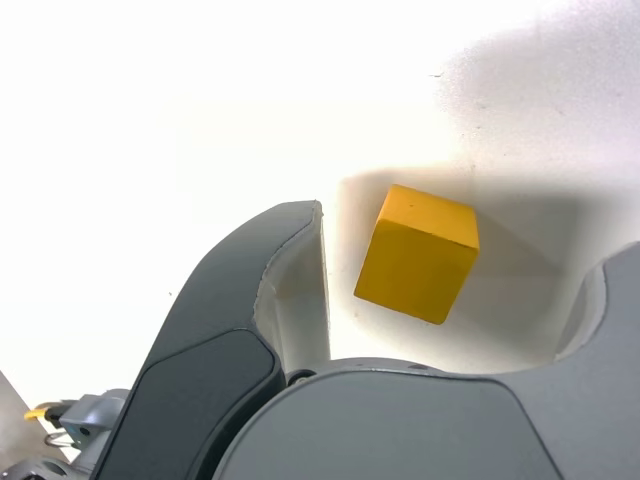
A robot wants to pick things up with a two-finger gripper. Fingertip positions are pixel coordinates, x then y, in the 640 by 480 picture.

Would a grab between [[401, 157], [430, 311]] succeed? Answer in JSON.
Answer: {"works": true}

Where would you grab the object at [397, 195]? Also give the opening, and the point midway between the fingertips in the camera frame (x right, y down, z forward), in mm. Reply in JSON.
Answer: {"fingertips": [[354, 219], [485, 262]], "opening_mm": 63, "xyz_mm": [47, 0, 182]}

